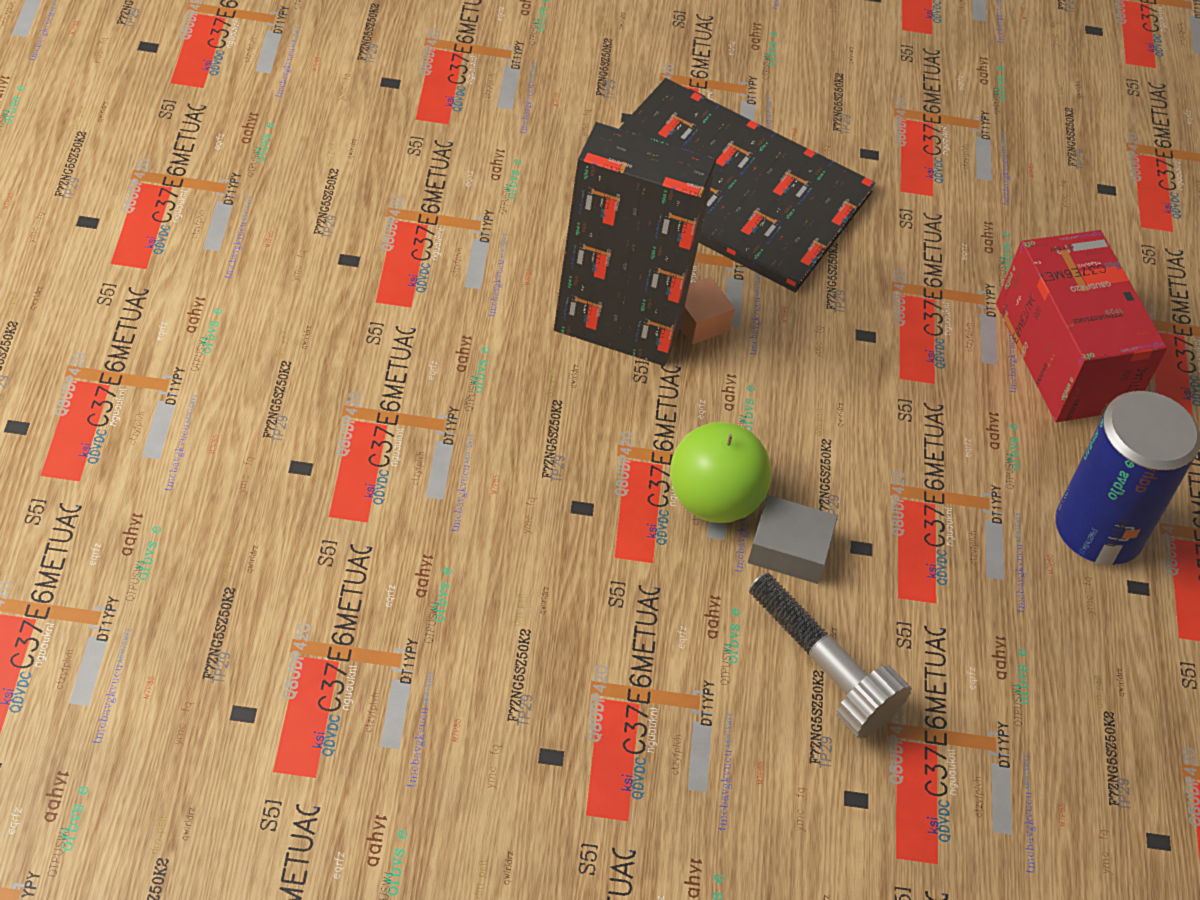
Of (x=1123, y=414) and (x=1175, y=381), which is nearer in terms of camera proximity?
(x=1123, y=414)

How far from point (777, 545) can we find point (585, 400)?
0.188 m

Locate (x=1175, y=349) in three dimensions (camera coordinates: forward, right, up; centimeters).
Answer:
(157.3, 44.3, 7.7)

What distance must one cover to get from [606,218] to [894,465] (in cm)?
27.7

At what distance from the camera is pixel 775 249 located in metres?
1.574

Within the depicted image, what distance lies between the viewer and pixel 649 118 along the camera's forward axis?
1.646m

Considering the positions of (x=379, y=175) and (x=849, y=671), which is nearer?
(x=849, y=671)

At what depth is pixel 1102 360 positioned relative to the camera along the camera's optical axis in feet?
4.798

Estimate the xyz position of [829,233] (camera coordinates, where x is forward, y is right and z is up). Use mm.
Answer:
(1590, 179, 169)

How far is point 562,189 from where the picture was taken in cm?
160.3

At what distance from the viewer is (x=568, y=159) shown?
63.94 inches

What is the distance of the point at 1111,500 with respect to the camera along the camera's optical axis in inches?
54.41

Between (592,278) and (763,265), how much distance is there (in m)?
0.170

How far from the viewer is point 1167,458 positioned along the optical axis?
1.346m

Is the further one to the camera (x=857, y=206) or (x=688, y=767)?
(x=857, y=206)

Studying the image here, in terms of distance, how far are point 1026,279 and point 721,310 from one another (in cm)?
23.0

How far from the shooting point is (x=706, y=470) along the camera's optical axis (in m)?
1.379
